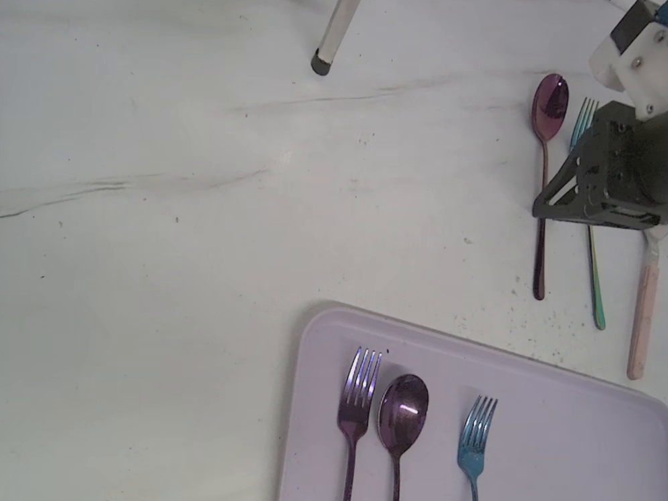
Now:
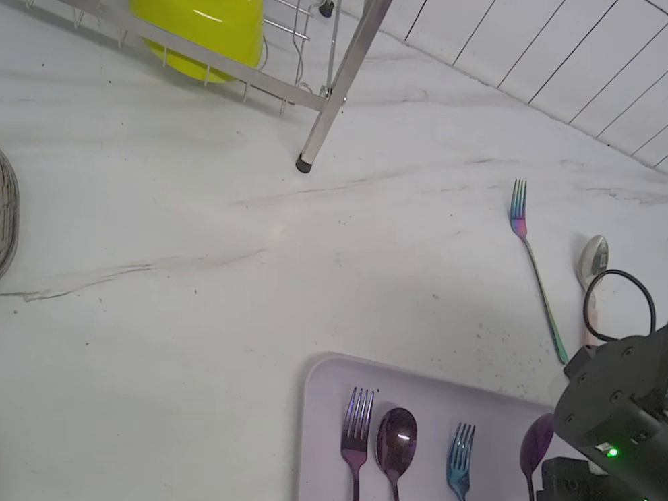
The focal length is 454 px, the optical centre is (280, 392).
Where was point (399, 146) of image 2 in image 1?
[443, 48]
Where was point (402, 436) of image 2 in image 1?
[410, 408]
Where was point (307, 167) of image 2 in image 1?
[325, 68]
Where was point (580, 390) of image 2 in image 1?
moved
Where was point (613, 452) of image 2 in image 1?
moved
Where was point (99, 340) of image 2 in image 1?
[57, 274]
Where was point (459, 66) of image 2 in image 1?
out of view
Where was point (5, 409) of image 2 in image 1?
out of view
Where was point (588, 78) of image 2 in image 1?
out of view
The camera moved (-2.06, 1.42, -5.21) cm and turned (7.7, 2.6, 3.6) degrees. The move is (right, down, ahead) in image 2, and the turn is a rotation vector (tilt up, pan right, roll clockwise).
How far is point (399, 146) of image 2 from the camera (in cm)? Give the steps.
Same point in image 1: (443, 48)
Lens distortion: small, but non-square pixels can throw off triangulation
Depth by eye ~ 50.6 cm
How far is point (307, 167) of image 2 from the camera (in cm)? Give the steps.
Same point in image 1: (325, 68)
Lens distortion: small, but non-square pixels can throw off triangulation
Depth by eye ~ 43.9 cm
